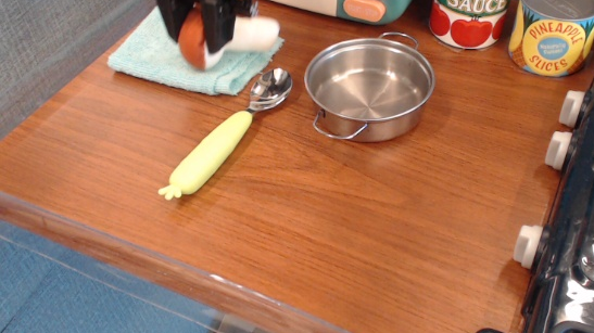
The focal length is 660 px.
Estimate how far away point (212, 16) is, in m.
0.497
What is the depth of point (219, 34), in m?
0.508
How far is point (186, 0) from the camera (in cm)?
52.8
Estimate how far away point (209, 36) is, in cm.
51.2
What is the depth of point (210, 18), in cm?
49.9
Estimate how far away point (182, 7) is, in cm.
52.7
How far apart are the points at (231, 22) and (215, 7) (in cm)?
3.5
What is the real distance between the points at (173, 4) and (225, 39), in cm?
4.7
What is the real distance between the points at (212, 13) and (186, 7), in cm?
4.8
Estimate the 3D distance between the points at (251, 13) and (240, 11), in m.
0.008
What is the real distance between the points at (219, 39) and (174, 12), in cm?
4.4
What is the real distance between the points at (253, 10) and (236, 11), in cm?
1.3
